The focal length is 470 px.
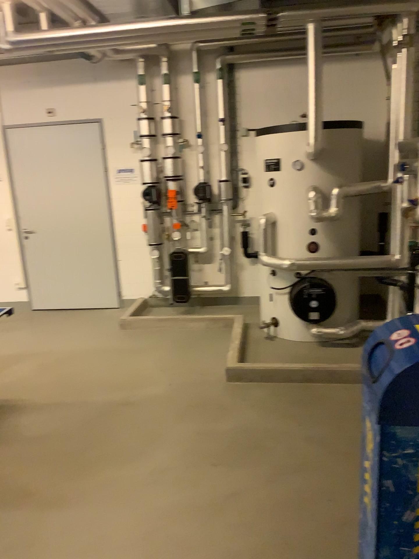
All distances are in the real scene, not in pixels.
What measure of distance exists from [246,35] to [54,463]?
3428mm

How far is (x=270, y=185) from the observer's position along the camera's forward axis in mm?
4188

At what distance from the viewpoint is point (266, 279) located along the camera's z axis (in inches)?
178

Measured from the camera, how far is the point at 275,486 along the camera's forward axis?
2422 millimetres

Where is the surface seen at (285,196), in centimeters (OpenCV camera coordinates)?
(69, -69, 417)

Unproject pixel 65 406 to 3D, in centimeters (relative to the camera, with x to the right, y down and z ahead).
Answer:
(-104, 97, 338)

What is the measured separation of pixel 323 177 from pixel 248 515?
2838 mm

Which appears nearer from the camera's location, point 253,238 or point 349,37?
point 349,37

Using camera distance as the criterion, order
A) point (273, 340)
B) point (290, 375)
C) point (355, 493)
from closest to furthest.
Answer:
point (355, 493) → point (290, 375) → point (273, 340)

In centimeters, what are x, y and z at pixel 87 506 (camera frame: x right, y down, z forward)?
(-62, 118, 236)

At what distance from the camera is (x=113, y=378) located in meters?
3.82

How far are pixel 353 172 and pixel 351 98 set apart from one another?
71 centimetres

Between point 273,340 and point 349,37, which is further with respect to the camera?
point 273,340

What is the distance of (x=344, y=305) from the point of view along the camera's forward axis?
4328mm

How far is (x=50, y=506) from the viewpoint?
7.79 feet

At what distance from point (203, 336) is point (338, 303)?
136 cm

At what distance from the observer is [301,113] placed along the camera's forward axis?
3826mm

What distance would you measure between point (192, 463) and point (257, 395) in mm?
882

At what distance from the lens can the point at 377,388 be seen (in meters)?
1.55

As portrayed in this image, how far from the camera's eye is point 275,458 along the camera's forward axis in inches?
104

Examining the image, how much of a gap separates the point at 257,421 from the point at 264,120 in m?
2.51

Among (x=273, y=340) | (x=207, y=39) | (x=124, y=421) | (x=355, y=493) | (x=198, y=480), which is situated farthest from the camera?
(x=273, y=340)
